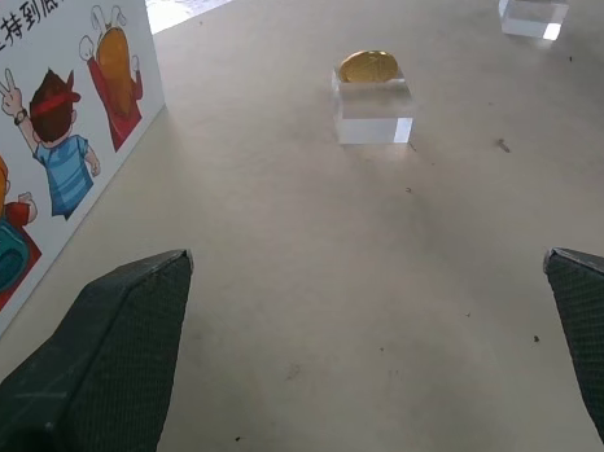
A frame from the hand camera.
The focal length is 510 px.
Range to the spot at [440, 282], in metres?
0.166 metres

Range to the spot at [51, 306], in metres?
0.157 metres

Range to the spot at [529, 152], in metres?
0.212 metres

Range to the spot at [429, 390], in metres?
0.140 metres

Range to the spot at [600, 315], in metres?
0.081 metres

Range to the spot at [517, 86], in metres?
0.247 metres

